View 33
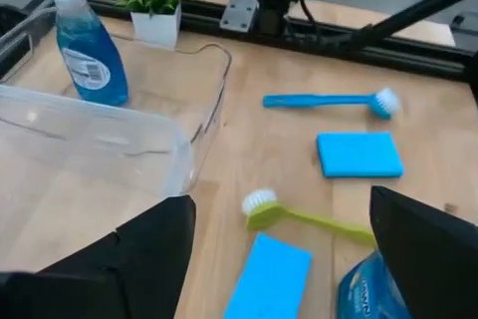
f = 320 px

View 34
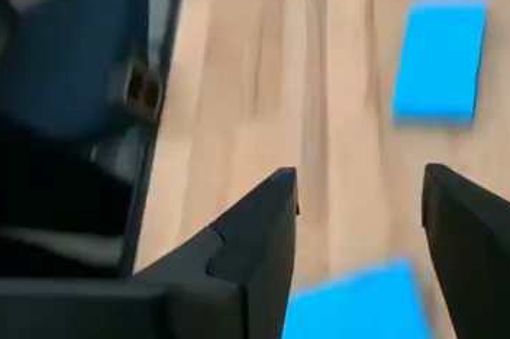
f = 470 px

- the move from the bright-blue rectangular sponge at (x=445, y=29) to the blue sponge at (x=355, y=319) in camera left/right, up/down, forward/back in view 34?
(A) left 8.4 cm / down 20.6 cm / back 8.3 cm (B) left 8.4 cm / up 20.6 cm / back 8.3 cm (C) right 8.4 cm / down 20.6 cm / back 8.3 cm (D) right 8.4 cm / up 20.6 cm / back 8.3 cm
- A
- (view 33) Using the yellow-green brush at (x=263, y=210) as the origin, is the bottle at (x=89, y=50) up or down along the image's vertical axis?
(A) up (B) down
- A
